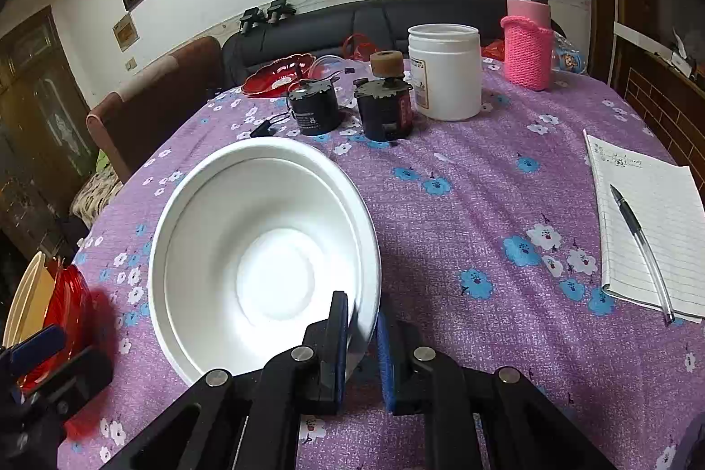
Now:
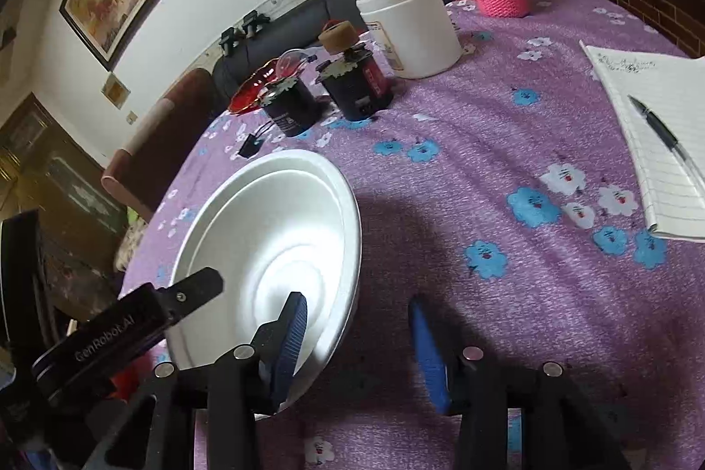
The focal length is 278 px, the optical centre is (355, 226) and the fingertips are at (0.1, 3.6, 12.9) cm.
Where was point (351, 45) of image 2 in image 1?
[396, 75]
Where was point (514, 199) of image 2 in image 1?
[509, 243]
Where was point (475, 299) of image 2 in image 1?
[465, 312]
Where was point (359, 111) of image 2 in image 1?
[384, 134]
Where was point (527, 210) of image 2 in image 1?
[517, 253]
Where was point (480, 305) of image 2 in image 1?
[469, 317]
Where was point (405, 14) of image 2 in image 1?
[450, 63]
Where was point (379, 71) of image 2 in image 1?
[409, 104]
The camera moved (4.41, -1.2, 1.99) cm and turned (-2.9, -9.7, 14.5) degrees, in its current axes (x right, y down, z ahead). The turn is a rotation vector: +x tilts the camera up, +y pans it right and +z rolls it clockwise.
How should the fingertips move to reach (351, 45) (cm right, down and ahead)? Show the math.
In image 1: (396, 75)
Lens distortion: significant, but it mostly cancels in the depth
Corrected for the turn = (396, 75) rotated by (2.9, 9.7, -14.5) degrees = (403, 40)
Parallax in x = 403 - 351 = 52 px
Pixels from centre = 403 - 355 = 48 px
Depth = (focal length * move right - pixels from centre * move ahead) / parallax = (278 * 4.41 - 48 * 1.99) / 52 = (1225.98 - 95.52) / 52 = 1130.46 / 52 = 21.7 cm
Right of the camera ~ -0.4 cm
Down from the camera ~ -16.6 cm
From the fingertips = (right, down, depth) - fingertips = (-0.4, -16.6, 21.7) - (0.1, 3.6, 12.9) = (-0.5, -20.2, 8.8) cm
Is that point where the fingertips would close? no
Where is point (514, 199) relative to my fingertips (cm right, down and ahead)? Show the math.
In image 1: (509, 243)
Lens distortion: too large to triangulate
Depth ~ 12.5 cm
Right of the camera ~ 8.1 cm
Down from the camera ~ -1.3 cm
From the fingertips = (right, down, depth) - fingertips = (8.1, -1.3, 12.5) - (0.1, 3.6, 12.9) = (8.0, -4.9, -0.4) cm
Is that point where the fingertips would close? no
